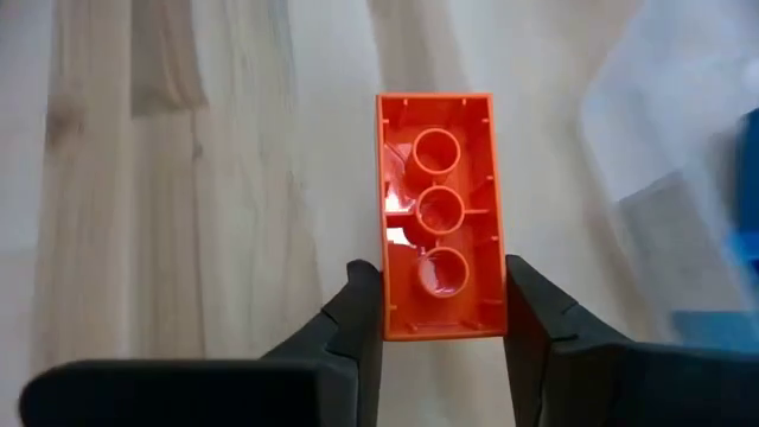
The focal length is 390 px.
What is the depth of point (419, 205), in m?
0.10
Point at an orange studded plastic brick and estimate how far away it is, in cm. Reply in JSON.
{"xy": [435, 141], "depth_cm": 10.2}
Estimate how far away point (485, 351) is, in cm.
8.7
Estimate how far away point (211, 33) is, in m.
0.21
